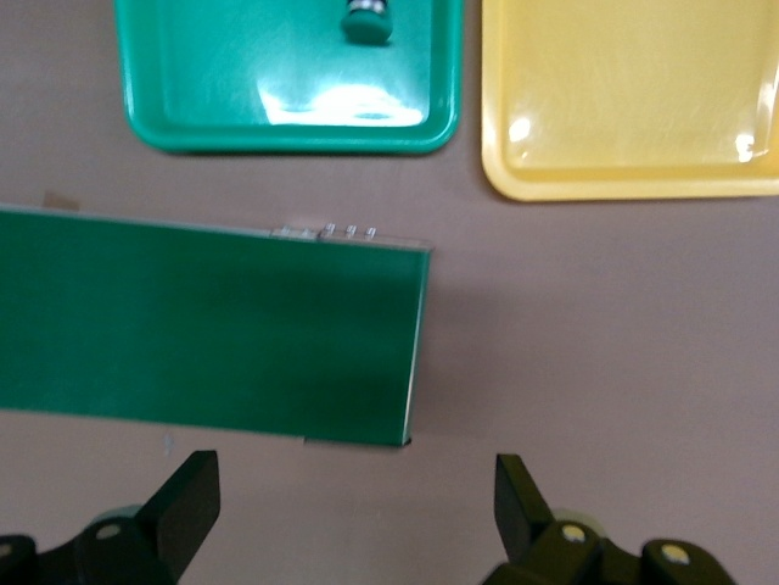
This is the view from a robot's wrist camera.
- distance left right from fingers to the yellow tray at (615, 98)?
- right: 19.1 centimetres
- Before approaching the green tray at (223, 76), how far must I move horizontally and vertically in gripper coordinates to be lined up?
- left: 12.1 centimetres / up: 20.7 centimetres
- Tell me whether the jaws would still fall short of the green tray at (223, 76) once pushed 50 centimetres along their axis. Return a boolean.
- false
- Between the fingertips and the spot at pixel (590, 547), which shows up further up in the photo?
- the fingertips
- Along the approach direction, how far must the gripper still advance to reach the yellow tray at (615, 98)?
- 23.2 centimetres
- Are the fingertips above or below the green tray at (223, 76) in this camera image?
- below
